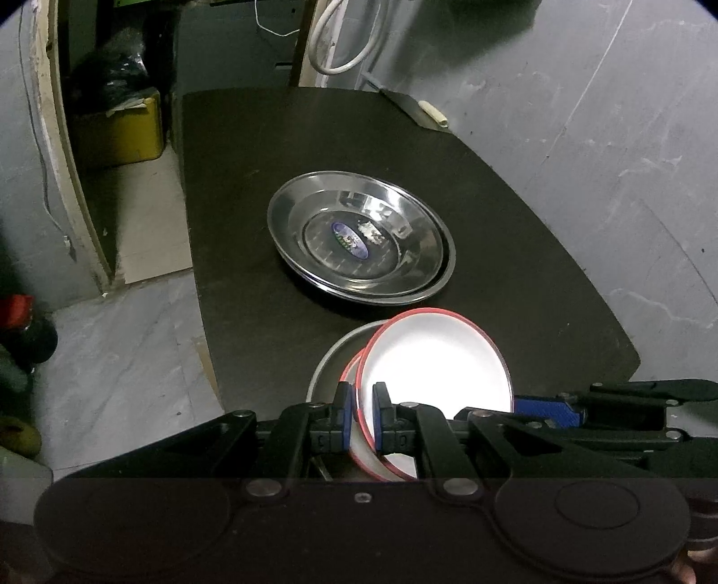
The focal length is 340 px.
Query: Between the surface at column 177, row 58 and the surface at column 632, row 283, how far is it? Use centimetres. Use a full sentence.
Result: distance from the surface at column 632, row 283 to the surface at column 177, row 58 is roughly 135.0 cm
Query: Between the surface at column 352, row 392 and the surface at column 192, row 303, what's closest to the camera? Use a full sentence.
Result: Comparing how far the surface at column 352, row 392 and the surface at column 192, row 303 are from the camera, the nearer is the surface at column 352, row 392.
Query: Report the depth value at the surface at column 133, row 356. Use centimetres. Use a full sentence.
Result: From where the picture was taken, the surface at column 133, row 356 is about 88.8 cm away.
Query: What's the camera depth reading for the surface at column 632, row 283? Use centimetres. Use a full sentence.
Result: As far as I can tell, the surface at column 632, row 283 is 35.6 cm from the camera.
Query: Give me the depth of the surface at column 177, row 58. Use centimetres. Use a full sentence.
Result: The depth of the surface at column 177, row 58 is 75.9 cm.
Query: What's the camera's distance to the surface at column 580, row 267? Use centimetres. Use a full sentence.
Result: The distance between the lens and the surface at column 580, row 267 is 43.0 cm.
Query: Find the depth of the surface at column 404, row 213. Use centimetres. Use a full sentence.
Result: From where the picture was taken, the surface at column 404, row 213 is about 32.7 cm away.
